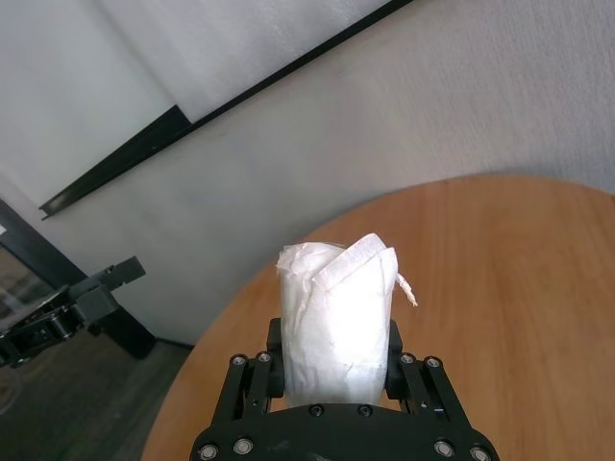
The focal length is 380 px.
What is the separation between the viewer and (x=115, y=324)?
2276mm

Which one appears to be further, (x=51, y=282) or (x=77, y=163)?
(x=51, y=282)

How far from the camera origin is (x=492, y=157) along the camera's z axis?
499mm

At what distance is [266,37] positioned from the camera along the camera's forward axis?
513 millimetres

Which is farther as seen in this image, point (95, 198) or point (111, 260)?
point (111, 260)

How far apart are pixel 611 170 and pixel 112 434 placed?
7.877 ft

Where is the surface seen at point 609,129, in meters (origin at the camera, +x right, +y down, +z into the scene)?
(0.330, -0.113, 0.410)

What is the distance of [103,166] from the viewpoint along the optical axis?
105.5 centimetres

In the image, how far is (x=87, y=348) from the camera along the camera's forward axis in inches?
119.18

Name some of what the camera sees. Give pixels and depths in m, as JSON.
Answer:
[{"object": "black stand", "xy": [67, 307], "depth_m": 0.286}, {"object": "bag", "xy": [336, 318], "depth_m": 0.128}]

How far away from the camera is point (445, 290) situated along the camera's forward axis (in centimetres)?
39.2

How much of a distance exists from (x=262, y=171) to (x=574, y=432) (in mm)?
619

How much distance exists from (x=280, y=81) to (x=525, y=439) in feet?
1.720

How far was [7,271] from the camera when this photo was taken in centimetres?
216.2

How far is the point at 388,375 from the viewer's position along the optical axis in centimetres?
13.6

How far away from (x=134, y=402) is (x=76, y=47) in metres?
1.998

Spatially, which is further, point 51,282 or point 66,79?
point 51,282

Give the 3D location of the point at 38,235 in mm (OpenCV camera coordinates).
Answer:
(-1375, 15, 1922)
